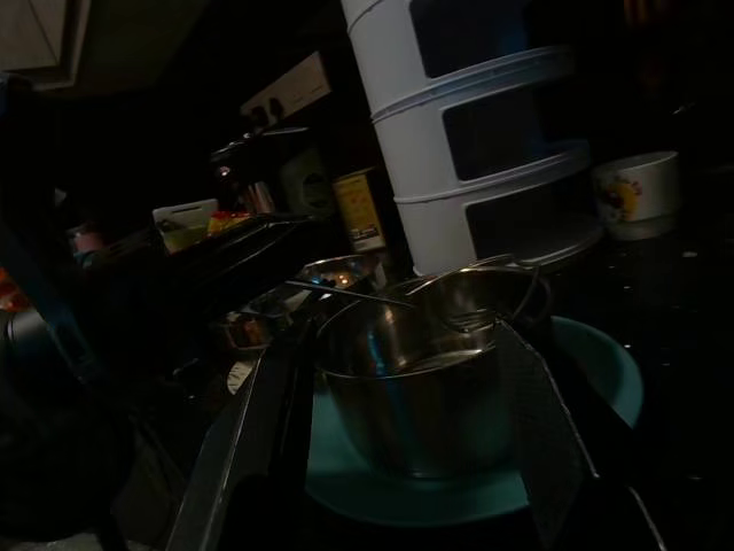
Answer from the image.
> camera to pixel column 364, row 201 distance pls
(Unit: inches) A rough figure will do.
33 inches.
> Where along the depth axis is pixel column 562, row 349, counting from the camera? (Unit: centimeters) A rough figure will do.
9 centimeters.
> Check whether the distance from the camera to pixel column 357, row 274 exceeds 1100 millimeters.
Nope.
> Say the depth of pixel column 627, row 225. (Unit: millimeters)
505 millimeters.
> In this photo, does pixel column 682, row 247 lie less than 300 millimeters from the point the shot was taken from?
Nope.
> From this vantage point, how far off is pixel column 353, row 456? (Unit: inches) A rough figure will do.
10 inches.
